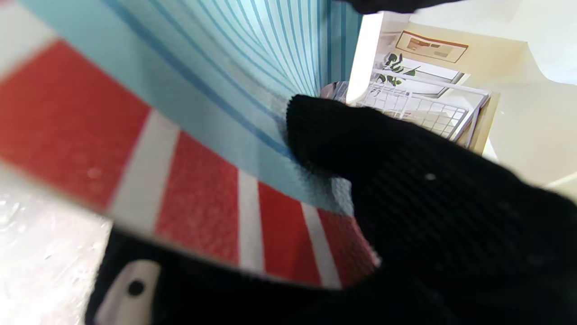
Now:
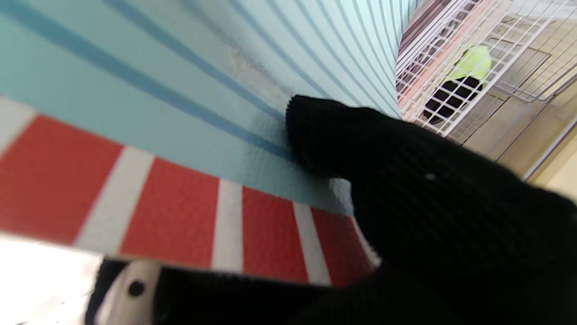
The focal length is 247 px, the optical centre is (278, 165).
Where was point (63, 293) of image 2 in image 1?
out of view
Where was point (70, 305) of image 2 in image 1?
out of view
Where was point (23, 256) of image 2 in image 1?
out of view
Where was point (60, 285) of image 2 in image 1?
out of view
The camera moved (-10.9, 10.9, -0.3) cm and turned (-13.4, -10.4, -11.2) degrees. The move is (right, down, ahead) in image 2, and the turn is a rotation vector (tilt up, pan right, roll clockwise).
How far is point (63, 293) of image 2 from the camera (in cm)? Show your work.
Match in image 1: out of view, so can't triangulate
Depth ≈ 17.5 cm
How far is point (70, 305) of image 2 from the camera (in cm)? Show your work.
Match in image 1: out of view, so can't triangulate
Depth ≈ 18.8 cm
